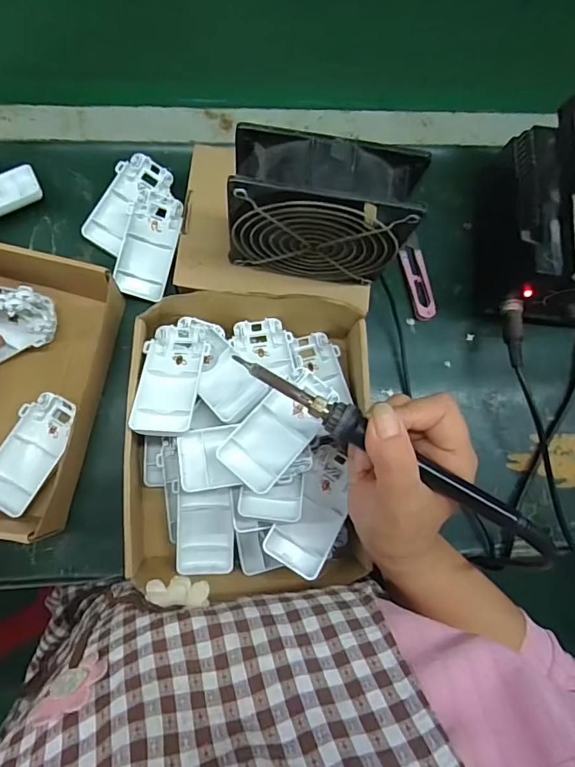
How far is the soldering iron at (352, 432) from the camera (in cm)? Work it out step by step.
Edges: (237, 355), (550, 560)
Actual span across the line of sight ≈ 22.2 cm
Span in pixels = √((550 - 237)² + (560 - 355)²) = 374 px
Focal length ≈ 470 px
Distance = focal length · actual span / span in pixels = 470 · 22.2 / 374 = 27.9 cm
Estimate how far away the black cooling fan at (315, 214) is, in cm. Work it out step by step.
Edges: (226, 185), (424, 215)
Actual span across the line of sight ≈ 14.1 cm
Span in pixels = √((424 - 226)² + (215 - 185)²) = 200 px
Distance = focal length · actual span / span in pixels = 470 · 14.1 / 200 = 33.1 cm
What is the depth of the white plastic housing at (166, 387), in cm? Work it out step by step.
Edges: (183, 327), (155, 436)
Actual span across the line of sight ≈ 8.6 cm
Span in pixels = √((183 - 155)² + (436 - 327)²) = 113 px
Distance = focal length · actual span / span in pixels = 470 · 8.6 / 113 = 35.8 cm
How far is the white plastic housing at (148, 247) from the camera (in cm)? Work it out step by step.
Edges: (163, 193), (134, 297)
Actual span across the line of sight ≈ 9.8 cm
Span in pixels = √((163 - 134)² + (297 - 193)²) = 108 px
Distance = focal length · actual span / span in pixels = 470 · 9.8 / 108 = 42.6 cm
